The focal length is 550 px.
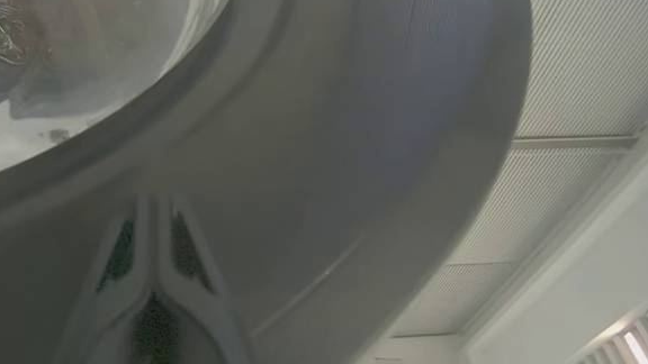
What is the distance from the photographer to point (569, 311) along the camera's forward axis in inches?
95.94

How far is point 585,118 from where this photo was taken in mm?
1961

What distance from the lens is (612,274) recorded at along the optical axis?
226.6cm

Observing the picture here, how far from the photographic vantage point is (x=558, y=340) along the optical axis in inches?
98.65

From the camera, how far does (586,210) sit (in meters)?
2.241

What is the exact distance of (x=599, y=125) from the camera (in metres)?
1.996
